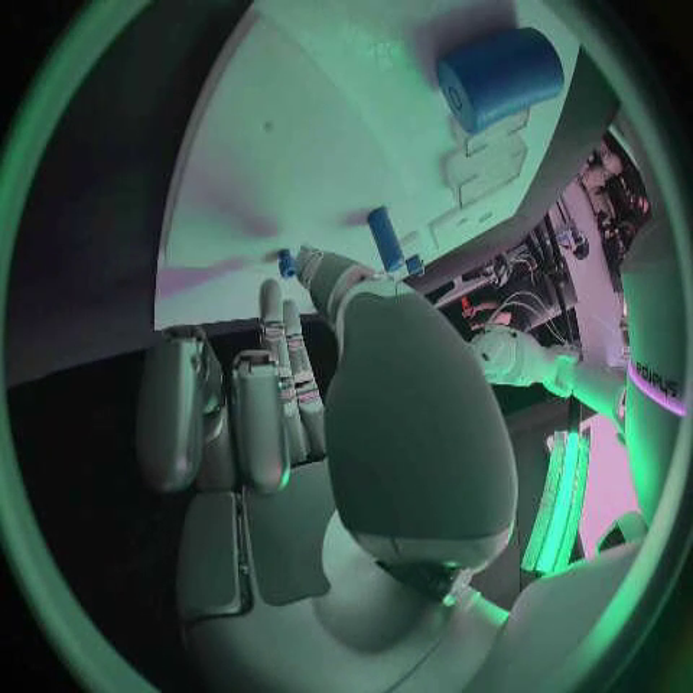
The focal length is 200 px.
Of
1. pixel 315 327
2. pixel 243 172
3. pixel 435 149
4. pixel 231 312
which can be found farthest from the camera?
pixel 315 327

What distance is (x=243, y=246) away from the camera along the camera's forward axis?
12.2 cm

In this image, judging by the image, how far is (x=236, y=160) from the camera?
66 millimetres

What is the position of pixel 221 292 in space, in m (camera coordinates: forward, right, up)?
(0.157, -0.111, 0.040)

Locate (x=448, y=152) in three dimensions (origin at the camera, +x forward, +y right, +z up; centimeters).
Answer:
(10.1, 7.9, 11.4)

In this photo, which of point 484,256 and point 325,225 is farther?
point 484,256

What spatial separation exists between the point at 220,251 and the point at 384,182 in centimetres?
12.4

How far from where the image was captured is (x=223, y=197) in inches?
3.12

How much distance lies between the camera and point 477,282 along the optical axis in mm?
1333

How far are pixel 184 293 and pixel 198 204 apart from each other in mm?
82

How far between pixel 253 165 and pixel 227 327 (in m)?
0.226

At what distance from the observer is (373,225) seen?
12.9 centimetres

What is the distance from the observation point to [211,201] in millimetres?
77

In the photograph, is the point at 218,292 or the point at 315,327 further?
the point at 315,327

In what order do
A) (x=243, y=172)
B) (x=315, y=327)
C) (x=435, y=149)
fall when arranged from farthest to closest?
(x=315, y=327) → (x=435, y=149) → (x=243, y=172)

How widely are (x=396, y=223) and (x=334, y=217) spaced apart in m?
0.073

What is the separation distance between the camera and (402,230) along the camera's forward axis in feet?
0.625

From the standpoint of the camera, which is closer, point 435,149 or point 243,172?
point 243,172

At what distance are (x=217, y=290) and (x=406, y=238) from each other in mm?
209

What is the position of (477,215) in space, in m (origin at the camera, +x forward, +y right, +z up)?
(0.190, 0.174, 0.133)

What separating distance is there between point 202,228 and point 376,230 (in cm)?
11.5

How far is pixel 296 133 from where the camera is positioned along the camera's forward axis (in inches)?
2.68

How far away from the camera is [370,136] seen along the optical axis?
0.271ft
